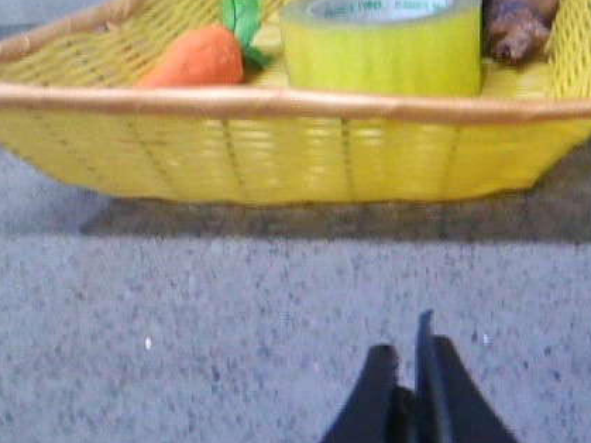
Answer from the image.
1. What about the toy carrot, within 0.2 m of the jaw tips? Reply YES or NO.
NO
2. Compute the lateral displacement of the yellow basket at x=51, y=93 from the center of the fingertips. Report lengths in m. Tell me briefly.
Just about 0.133 m left.
3. From where this photo was taken, how far away is the yellow basket (m)? Answer in a sentence.
It's about 0.259 m away.
4. Work out whether, in its camera frame, the gripper shifts up or down to point straight at the yellow basket. Tell me briefly.
Up, in its own frame.
